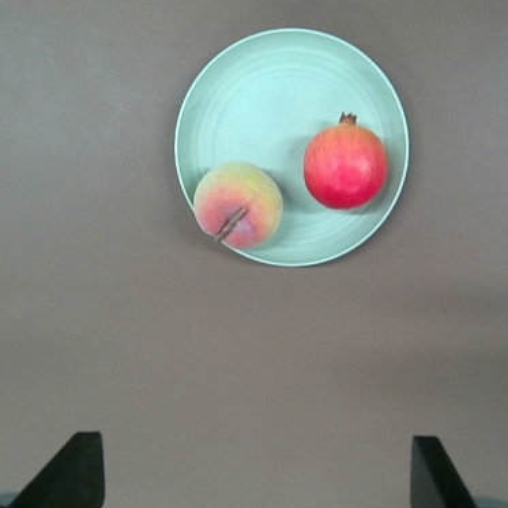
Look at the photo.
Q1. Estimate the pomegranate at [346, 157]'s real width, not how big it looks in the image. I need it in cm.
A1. 7.7cm

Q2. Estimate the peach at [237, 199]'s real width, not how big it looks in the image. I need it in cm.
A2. 8.1cm

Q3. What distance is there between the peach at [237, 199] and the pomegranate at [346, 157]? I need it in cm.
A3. 10.2cm

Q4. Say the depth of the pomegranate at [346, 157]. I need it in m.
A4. 0.454m

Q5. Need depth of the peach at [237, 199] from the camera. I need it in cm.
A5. 46.6cm

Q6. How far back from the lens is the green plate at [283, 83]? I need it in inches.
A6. 20.3in

